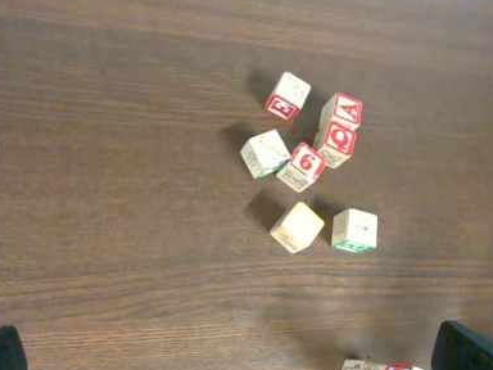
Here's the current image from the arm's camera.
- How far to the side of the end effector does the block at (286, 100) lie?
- About 5.3 cm to the right, I think.
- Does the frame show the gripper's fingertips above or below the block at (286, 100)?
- In the frame, the gripper's fingertips are below the block at (286, 100).
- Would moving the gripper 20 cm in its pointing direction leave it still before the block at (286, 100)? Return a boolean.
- True
